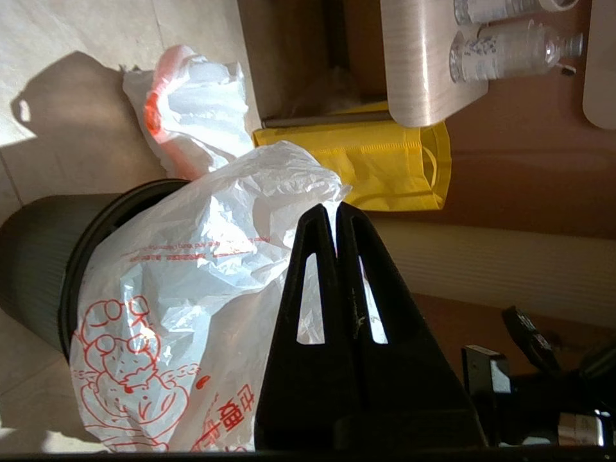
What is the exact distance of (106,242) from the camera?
365mm

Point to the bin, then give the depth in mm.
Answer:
(28, 269), 449 mm

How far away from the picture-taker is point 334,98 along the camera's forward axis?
3.334 feet

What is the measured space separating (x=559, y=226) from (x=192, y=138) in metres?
0.867

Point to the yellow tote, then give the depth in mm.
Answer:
[378,169], 792 mm

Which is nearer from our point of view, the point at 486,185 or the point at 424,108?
the point at 424,108

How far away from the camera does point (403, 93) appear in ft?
2.204

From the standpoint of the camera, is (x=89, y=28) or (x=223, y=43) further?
(x=223, y=43)

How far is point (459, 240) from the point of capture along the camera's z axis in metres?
0.859

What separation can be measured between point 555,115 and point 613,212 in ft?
0.794

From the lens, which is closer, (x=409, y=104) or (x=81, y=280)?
(x=81, y=280)

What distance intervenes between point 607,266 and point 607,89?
36.5 cm

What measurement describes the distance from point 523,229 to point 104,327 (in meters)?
0.974

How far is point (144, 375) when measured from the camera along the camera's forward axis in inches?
12.67

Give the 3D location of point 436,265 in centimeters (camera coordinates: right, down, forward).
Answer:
(25.5, 7.0, 84.6)

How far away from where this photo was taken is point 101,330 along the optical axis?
32.3 cm

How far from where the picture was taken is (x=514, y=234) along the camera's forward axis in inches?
33.27

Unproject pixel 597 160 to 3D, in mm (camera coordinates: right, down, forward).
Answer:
(600, -146, 887)

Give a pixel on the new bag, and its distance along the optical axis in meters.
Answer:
(140,341), 0.317 meters

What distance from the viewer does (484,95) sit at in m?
0.948
